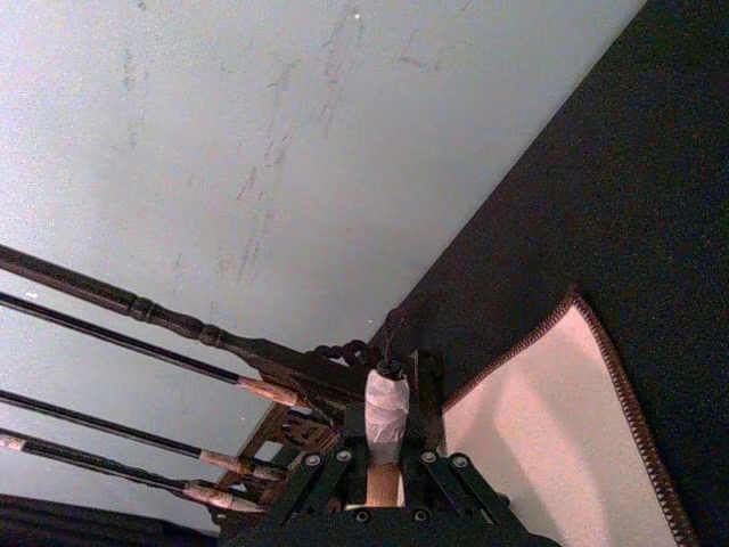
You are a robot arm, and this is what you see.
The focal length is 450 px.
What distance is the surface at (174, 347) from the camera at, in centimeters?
54.6 cm

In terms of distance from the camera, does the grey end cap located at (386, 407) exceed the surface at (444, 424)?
nope

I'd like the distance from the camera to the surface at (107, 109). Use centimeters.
34.2 cm

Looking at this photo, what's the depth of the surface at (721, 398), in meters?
0.152 m

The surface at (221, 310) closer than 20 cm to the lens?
nope

